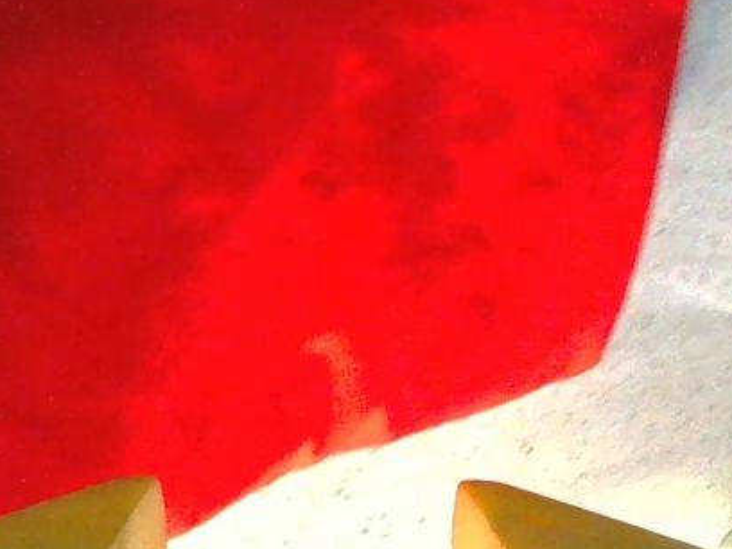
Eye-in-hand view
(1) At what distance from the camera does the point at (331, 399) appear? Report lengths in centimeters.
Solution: Approx. 20.6 cm
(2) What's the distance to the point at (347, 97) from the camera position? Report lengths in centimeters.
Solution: Approx. 18.6 cm
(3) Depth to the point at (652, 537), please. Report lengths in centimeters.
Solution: Approx. 7.6 cm
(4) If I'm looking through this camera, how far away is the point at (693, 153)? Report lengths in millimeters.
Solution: Approx. 368 mm
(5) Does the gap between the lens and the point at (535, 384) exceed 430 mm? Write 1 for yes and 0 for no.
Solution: 0
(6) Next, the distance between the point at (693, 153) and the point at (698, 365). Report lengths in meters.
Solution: Approx. 0.133 m
